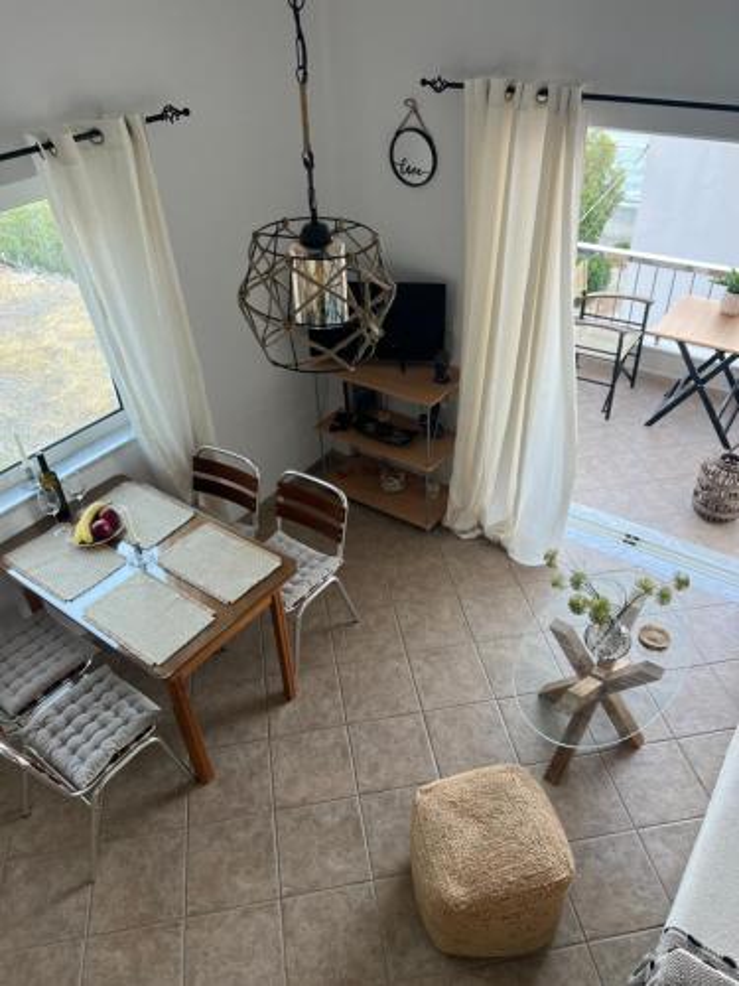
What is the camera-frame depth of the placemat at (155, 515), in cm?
314.5
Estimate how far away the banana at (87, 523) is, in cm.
293.8
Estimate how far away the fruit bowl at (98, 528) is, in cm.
295.9
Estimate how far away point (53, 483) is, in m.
3.018
